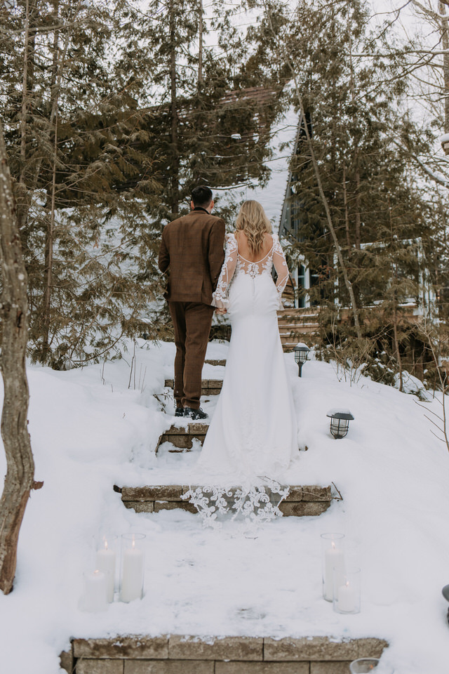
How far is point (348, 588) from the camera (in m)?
1.828
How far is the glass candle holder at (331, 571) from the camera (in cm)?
194.1
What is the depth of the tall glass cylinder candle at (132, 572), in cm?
188.9
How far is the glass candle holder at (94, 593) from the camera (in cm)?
180.9
